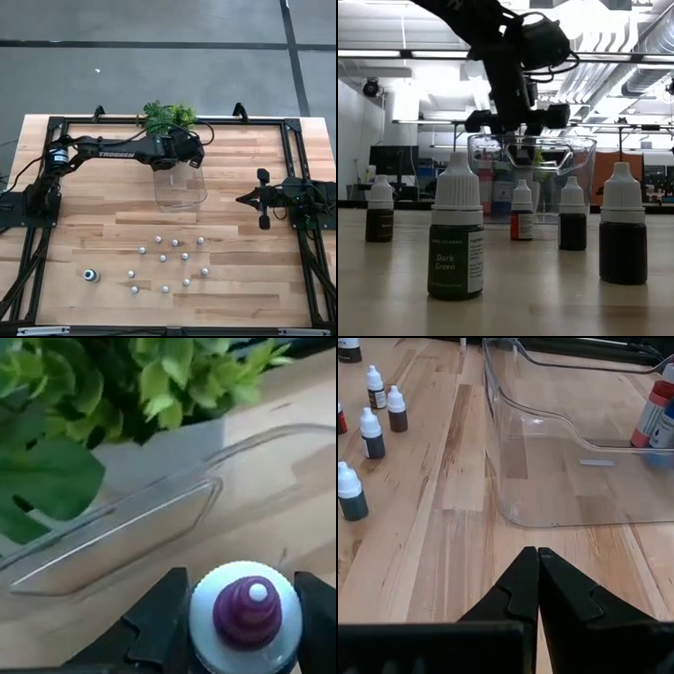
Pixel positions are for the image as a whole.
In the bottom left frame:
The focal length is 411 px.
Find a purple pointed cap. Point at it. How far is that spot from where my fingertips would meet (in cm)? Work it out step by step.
Where the fingertips would meet: pixel (253, 594), depth ≈ 11.0 cm
Purple pointed cap: pixel (245, 622), depth ≈ 8.2 cm
Ahead = object depth - fingertip depth = 8.2 - 11.0 = -2.8 cm
Right of the fingertips ≈ -0.4 cm
Down from the fingertips ≈ 0.1 cm
Total distance = sqrt(ahead^2 + right^2 + down^2) = sqrt((-2.8)^2 + (-0.4)^2 + 0.1^2) = 2.8 cm
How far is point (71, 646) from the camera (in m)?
0.21
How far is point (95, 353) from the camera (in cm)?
13.2
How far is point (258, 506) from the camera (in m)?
0.24
